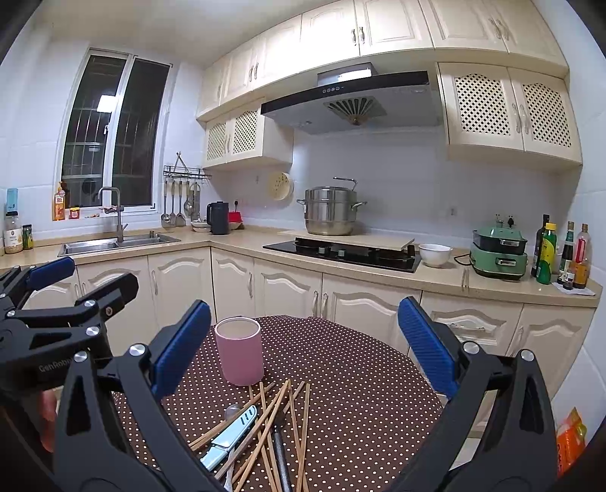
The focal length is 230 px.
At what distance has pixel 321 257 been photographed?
1.023m

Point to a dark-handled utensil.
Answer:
[281, 446]

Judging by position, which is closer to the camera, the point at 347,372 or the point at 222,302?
the point at 347,372

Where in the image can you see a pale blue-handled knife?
(229, 435)

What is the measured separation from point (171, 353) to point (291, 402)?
1.070 feet

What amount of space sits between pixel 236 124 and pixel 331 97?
91.6 cm

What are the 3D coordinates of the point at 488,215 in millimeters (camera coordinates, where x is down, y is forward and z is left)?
(-102, 977, -1008)

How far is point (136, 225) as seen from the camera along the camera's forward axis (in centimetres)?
143.4

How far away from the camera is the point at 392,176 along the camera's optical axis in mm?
1291

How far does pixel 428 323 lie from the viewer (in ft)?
0.277

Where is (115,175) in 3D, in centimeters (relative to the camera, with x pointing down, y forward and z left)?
(-44.4, 129.0, 141.8)

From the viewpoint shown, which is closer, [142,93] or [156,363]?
[156,363]

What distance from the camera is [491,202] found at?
0.958 metres

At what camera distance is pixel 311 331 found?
1.862ft

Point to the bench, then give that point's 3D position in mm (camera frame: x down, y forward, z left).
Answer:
(359,378), at (279, 379, -108)

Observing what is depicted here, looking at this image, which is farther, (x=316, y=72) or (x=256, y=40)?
(x=256, y=40)

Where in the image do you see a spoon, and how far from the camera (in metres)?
[232,410], 0.264 metres

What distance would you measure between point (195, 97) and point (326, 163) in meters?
1.342

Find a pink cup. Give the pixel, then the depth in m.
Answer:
(239,352), 0.337 m

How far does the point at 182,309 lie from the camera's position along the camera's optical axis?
1.241m

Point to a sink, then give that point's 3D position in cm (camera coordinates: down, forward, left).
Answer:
(113, 240), at (4.1, 115.0, 124.2)

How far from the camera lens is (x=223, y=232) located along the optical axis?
5.324 feet

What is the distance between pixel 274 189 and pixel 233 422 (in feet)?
5.482
